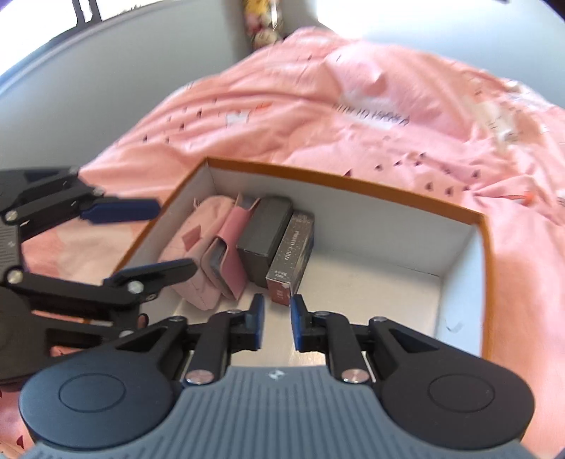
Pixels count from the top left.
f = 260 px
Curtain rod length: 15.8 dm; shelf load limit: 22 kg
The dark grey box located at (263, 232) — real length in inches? 3.6 inches
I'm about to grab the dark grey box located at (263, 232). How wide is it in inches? 1.5 inches
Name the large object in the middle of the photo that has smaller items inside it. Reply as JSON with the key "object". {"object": "open box"}
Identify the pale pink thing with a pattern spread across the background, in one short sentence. It is a patterned pink bedspread.
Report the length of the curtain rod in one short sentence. The curtain rod is 15.8 dm long.
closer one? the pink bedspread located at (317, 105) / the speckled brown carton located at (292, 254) the speckled brown carton
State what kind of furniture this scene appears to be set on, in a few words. A bed
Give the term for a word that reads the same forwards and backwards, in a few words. A palindrome
